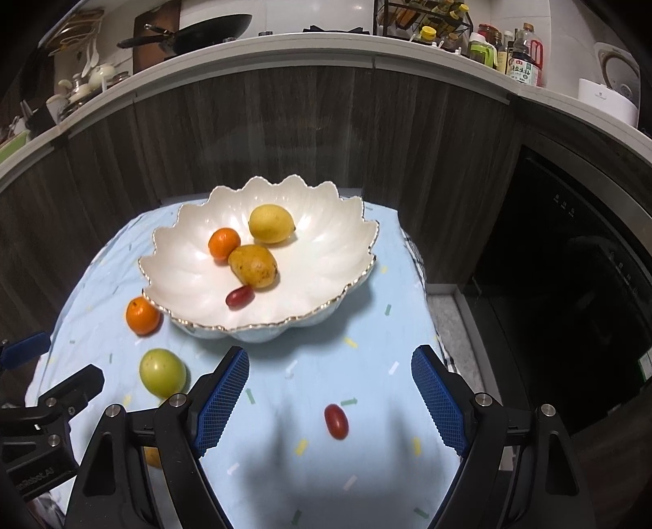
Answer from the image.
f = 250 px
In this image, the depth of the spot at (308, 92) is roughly 430 mm.
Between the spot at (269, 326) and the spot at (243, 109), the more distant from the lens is the spot at (243, 109).
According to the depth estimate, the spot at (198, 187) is 581 mm from the camera.
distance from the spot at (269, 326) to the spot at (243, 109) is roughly 517 mm
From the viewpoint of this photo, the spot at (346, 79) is 406 mm away.
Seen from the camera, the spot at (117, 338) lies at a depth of 228 mm.
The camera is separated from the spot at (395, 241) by 353 mm.
